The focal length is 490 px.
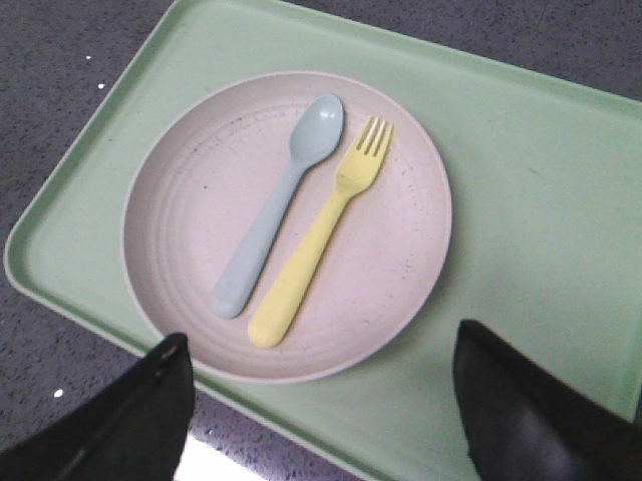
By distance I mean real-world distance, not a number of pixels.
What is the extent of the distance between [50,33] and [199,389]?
1.028ft

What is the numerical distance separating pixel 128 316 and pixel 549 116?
286mm

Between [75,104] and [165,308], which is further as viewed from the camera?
[75,104]

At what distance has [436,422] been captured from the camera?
25.4 centimetres

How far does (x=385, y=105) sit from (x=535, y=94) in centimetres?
9.6

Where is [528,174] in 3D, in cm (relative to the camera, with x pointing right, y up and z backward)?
(12.2, 3.3, -29.7)

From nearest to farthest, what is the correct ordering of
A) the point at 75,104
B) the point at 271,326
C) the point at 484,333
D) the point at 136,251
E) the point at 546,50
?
the point at 484,333, the point at 271,326, the point at 136,251, the point at 546,50, the point at 75,104

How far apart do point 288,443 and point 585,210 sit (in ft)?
0.691

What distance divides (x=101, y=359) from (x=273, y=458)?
0.384 ft

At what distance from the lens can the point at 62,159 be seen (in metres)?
0.339

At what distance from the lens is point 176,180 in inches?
12.72

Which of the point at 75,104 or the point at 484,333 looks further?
the point at 75,104

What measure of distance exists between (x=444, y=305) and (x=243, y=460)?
137mm

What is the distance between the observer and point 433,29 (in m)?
0.347

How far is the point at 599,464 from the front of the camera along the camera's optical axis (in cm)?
6.2

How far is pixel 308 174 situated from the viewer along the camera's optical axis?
0.318 metres

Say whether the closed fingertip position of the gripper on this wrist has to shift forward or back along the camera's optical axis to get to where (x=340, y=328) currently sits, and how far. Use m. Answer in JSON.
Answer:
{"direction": "forward", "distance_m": 0.162}

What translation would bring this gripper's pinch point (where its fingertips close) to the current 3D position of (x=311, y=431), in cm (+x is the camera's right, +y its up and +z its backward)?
(-0.7, -7.5, -14.4)

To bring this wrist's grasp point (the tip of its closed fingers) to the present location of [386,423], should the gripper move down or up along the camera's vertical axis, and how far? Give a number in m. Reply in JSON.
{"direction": "down", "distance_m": 0.069}

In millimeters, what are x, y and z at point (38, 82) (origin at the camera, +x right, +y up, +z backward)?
(-218, 113, -379)

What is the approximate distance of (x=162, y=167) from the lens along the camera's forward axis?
1.035ft

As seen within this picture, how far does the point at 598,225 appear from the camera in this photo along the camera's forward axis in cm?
28.0

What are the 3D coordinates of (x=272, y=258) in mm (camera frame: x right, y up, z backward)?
(-32, -17, -301)

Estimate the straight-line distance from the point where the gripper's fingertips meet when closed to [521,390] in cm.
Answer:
4.7

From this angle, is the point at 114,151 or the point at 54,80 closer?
the point at 114,151

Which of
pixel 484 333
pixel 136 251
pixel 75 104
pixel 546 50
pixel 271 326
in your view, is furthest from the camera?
pixel 75 104

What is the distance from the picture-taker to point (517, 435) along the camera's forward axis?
0.085 m
